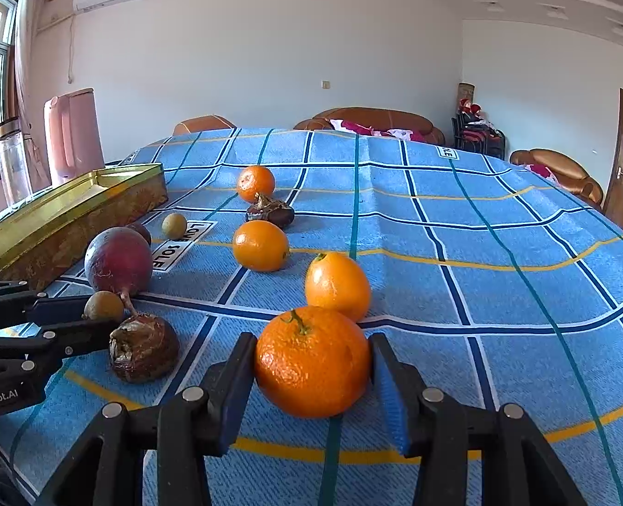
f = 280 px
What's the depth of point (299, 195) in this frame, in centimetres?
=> 34.6
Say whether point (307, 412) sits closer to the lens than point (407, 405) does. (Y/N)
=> N
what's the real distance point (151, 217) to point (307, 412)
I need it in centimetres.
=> 30.1
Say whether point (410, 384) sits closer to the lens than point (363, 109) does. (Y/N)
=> Y
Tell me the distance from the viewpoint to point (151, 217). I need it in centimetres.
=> 29.9
